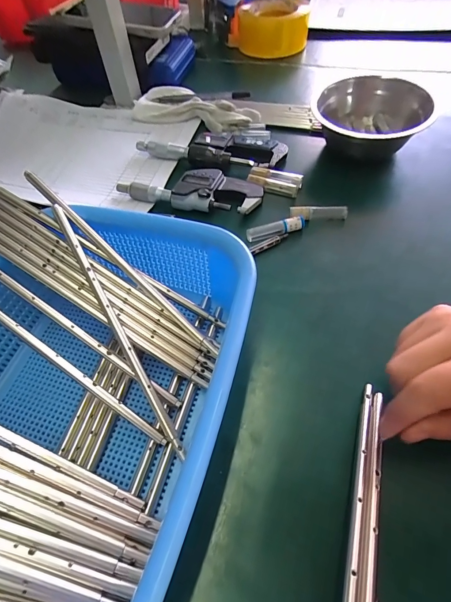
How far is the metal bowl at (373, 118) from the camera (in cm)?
39.3
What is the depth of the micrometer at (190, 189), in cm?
36.8
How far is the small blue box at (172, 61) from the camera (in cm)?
51.2
